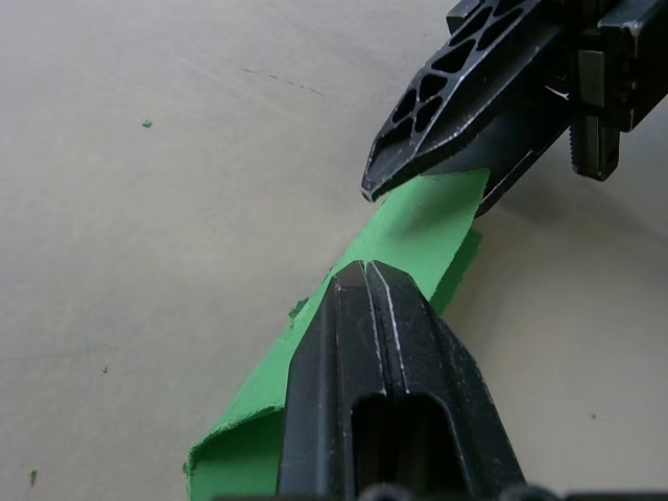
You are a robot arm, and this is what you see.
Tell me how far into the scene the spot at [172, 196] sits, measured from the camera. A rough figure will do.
Roughly 5 inches
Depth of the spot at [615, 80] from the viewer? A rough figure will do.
Roughly 4 inches
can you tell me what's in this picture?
two black robot grippers are at a folded piece of green paper-like material on a greyish surface with a few small green scraps around.
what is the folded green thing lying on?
it's lying on a plain greyish surface.
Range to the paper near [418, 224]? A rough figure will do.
Roughly 5 inches
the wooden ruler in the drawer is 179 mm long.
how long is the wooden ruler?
179 mm
